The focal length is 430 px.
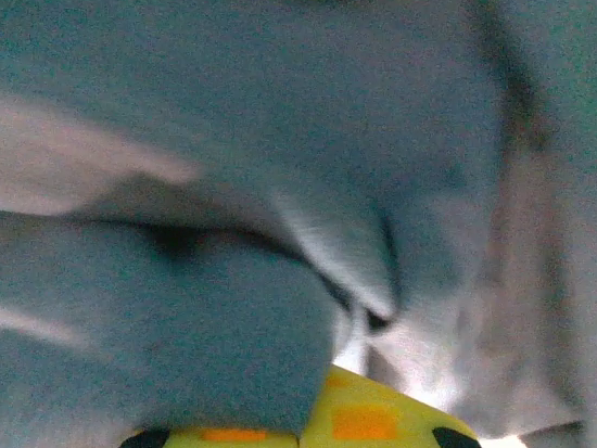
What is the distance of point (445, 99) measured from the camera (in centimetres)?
10.9

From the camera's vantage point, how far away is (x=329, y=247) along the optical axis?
0.300 ft

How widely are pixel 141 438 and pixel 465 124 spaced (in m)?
0.10

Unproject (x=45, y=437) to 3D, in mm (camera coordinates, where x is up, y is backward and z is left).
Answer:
(-34, -65, 40)

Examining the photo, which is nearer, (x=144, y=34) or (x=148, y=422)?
(x=148, y=422)

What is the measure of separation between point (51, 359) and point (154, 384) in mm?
20

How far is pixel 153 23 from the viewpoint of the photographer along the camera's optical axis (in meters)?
0.10

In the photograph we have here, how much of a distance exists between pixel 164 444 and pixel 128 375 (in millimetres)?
14

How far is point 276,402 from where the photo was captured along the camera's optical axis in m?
0.07

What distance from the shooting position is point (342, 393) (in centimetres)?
7.4

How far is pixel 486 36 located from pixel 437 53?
0.045 ft

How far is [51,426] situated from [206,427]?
24 mm

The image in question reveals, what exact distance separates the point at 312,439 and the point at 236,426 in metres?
0.01

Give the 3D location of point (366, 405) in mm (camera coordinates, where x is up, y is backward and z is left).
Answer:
(-30, -71, -11)

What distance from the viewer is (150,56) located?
3.78 inches

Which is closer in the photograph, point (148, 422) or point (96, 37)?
point (148, 422)

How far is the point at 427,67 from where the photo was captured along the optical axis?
0.11 m

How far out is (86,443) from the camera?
6.4 centimetres

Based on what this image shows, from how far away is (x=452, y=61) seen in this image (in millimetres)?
110

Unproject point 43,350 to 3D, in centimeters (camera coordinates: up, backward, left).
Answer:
(-2.2, -7.2, 4.4)

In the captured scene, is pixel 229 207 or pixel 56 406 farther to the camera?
pixel 229 207
